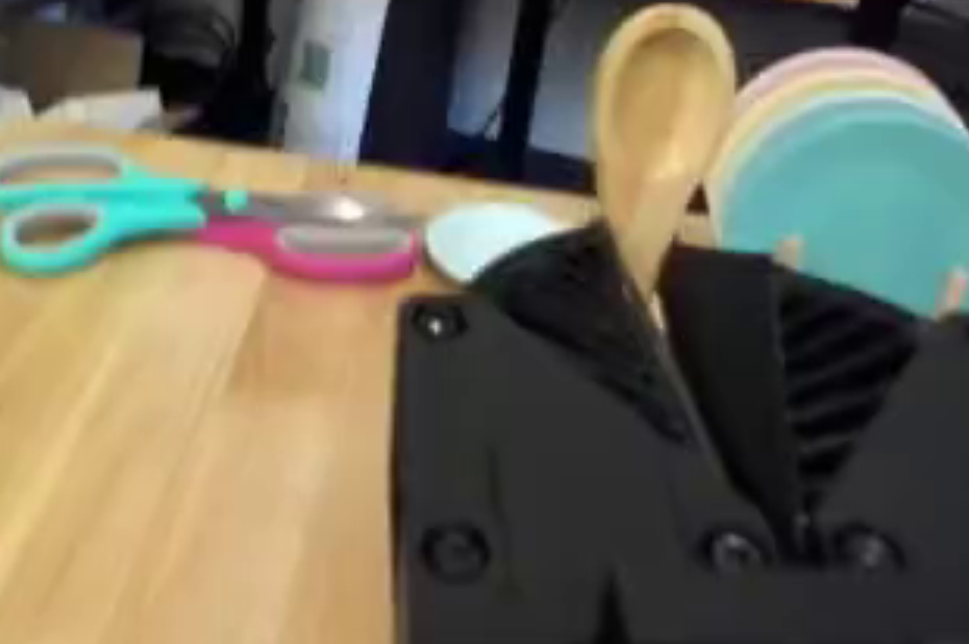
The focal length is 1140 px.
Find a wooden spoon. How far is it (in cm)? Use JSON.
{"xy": [667, 76], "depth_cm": 19.3}
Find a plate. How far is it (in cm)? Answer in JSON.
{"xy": [867, 179], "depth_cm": 45.5}
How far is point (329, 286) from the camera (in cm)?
52.1
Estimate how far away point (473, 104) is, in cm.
235.1
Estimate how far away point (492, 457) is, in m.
0.139
